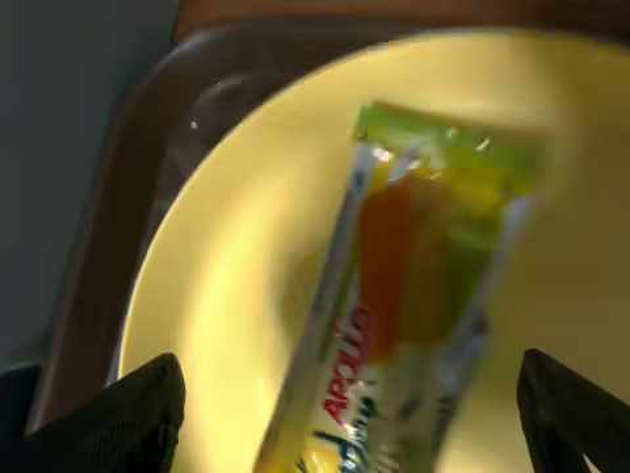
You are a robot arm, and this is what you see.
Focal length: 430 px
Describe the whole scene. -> A round, pale yellow plate sits on a dark brown surface that looks like a tray, and a shiny packet with green, orange and silver areas and red lettering lies on it. Two black gripper fingers reach in from the lower left and lower right. The image is somewhat blurry, and there is a dark grey area at the left.
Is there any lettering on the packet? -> Yes, there is lettering on the packet.
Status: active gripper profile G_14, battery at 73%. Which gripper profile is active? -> G_14
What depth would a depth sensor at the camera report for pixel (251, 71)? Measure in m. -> 0.15m
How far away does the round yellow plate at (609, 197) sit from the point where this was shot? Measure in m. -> 0.10m
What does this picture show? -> A shiny wrapped packet lies on a round yellow plate, with two dark gripper fingers at the lower edges of the view.
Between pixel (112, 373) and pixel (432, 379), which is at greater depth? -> pixel (112, 373)
